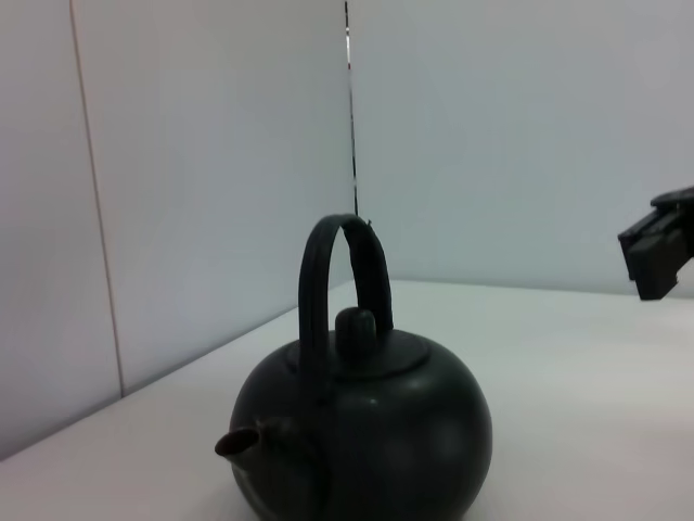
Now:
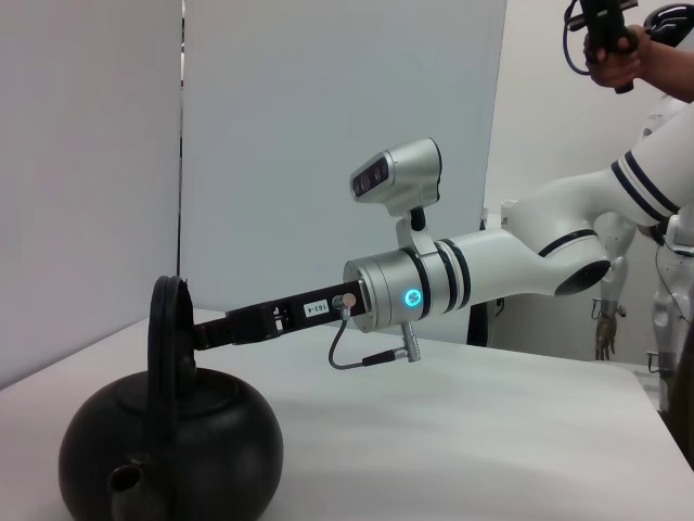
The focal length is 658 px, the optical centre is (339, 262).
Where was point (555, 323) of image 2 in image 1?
out of view
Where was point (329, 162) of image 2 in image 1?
[515, 101]
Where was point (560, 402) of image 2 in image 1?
out of view
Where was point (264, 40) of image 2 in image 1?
out of view
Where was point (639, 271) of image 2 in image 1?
out of view
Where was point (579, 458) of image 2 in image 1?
out of view
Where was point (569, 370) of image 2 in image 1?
out of view
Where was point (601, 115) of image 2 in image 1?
out of view
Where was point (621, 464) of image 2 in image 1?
out of view
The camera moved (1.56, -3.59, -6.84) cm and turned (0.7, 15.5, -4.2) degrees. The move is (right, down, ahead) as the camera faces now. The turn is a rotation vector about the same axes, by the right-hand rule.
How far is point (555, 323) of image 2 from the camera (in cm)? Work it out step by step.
Match in image 1: out of view, so can't triangulate
Depth ≈ 251.6 cm
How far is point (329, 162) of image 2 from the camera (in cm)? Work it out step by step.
Match in image 1: (515, 101)
Lens distortion: small
Corrected for the turn = (515, 101) rotated by (-0.7, -15.5, 4.2) degrees = (343, 122)
Disparity in y = 122 - 162 = -40 px
Pixels from centre = 122 - 262 = -140 px
Depth = (focal length × move down - pixels from centre × move ahead) / disparity = (658 × (-3.59) - (-140) × (-6.84)) / (-40) = (-2362.22 - 957.6) / (-40) = -3319.82 / (-40) = 83.0 cm
